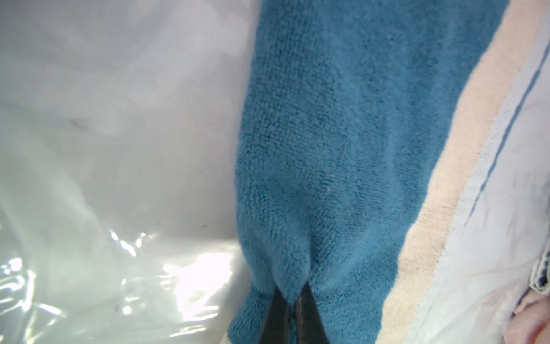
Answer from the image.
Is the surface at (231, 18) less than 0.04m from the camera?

Nope

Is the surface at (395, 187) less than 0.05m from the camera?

Nope

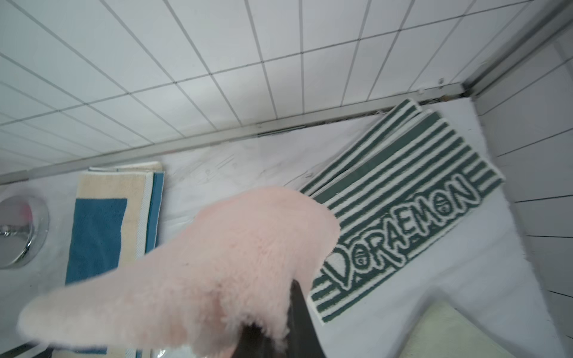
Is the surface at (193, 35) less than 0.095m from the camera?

Nope

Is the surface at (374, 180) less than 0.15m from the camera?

Nope

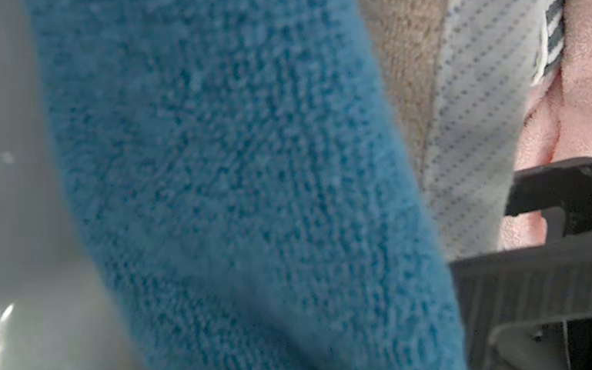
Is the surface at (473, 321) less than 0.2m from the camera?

Yep

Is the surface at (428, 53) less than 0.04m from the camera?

Nope

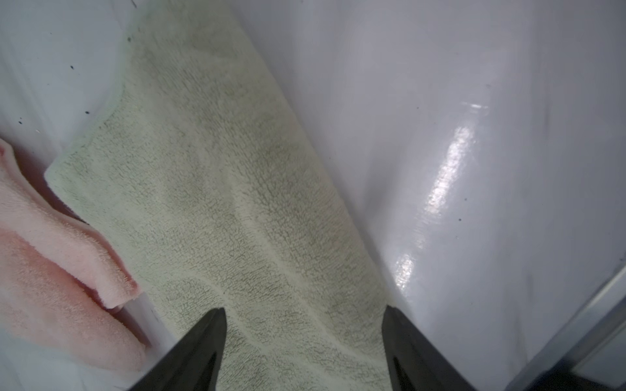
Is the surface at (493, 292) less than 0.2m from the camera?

Yep

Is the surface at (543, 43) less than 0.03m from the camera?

Nope

